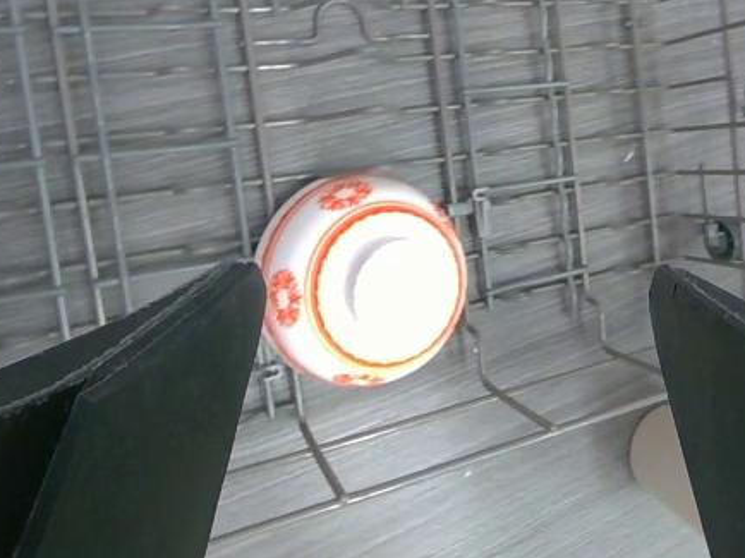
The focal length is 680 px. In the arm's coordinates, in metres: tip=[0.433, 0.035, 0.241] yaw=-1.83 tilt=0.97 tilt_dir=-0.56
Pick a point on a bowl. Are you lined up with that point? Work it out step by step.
Bowl: at (359, 258)
Going straight down, the gripper lands at: (304, 244)
Error right in the picture ≈ 0.021 m
Error up in the picture ≈ -0.006 m
Picture right, in the arm's axes = (cos(yaw), sin(yaw)) = (cos(-1.83), sin(-1.83)) = (-0.256, -0.967)
Picture up, in the arm's axes = (-sin(yaw), cos(yaw)) = (0.967, -0.256)
Move = error right × picture right + error up × picture up = 0.021 × (-0.256, -0.967) + (-0.006) × (0.967, -0.256) = (-0.011, -0.019) m
Goal = tip + move = (0.433, 0.035) + (-0.011, -0.019) = (0.422, 0.016) m
Length of the move = √((-0.011)² + (-0.019)²) = 0.022 m
Lined up (within 0.02 m)? 0.022 ≥ 0.02, so no
